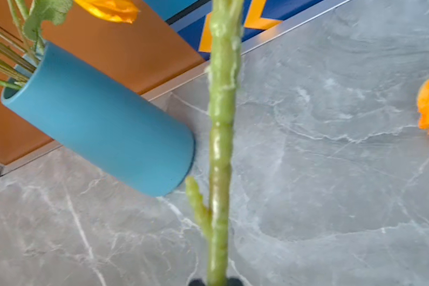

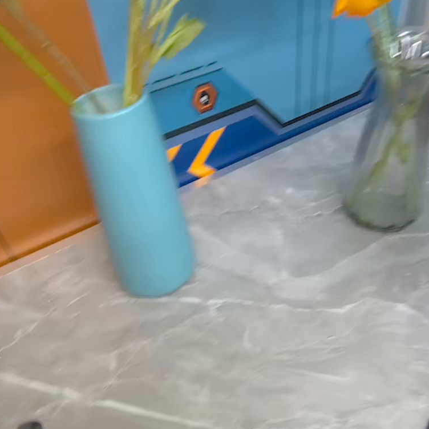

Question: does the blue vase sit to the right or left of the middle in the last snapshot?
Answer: left

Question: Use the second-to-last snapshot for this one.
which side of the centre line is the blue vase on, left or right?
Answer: left

